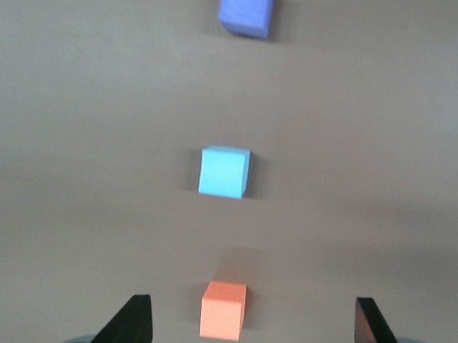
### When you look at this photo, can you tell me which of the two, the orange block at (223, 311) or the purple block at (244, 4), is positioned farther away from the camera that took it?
Between the orange block at (223, 311) and the purple block at (244, 4), the object deeper in the scene is the orange block.

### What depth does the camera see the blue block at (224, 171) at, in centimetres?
The distance from the camera to the blue block at (224, 171) is 46 centimetres.

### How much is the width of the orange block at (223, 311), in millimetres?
For the orange block at (223, 311), the width is 65 millimetres.

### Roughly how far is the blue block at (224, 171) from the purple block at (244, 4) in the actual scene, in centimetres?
The vector from the blue block at (224, 171) to the purple block at (244, 4) has a length of 21 centimetres.

